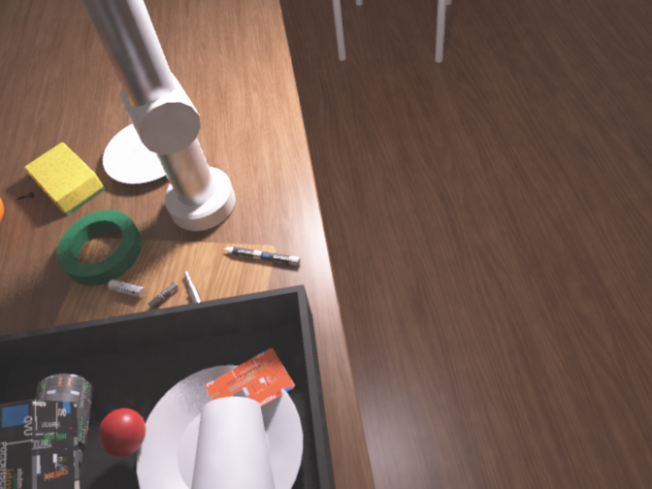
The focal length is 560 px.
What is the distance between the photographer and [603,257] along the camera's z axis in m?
1.625

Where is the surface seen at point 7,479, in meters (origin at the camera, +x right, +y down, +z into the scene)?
(-0.273, 0.202, 0.465)

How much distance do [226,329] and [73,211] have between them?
349mm

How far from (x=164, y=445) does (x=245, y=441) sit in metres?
0.138

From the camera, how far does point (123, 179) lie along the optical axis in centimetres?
84.5

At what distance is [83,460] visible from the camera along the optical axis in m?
0.615

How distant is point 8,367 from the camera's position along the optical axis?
0.684 m

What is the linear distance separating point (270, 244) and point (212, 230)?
0.091 metres

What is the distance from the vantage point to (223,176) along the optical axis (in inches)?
31.49

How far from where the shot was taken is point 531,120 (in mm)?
1961

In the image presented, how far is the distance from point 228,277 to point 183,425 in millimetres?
200

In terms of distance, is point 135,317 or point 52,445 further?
point 135,317

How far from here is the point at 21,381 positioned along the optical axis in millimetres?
680

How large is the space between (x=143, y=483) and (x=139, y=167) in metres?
0.491

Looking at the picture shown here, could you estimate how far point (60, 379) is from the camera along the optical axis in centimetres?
60.9

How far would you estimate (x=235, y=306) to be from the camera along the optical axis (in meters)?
0.635

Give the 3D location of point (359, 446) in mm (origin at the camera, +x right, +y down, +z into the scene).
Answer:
(34, 213, 596)

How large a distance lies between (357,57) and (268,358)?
73.70 inches

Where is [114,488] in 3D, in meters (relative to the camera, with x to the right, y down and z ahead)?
(-0.228, 0.263, 0.593)
